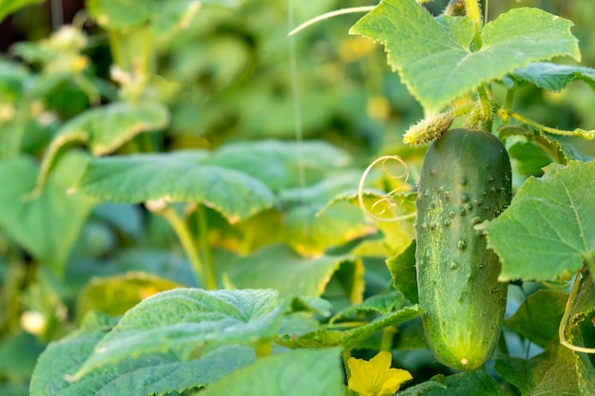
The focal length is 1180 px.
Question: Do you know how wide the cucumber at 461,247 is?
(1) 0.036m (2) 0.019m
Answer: 1

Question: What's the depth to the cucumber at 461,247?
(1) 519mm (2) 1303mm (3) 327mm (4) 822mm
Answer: 1

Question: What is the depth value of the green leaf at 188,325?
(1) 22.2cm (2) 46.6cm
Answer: 2

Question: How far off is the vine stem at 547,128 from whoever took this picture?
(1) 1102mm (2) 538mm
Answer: 2

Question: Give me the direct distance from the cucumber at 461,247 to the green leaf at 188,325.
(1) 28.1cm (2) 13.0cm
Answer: 2

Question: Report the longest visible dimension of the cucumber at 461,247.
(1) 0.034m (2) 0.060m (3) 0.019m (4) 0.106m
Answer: 4

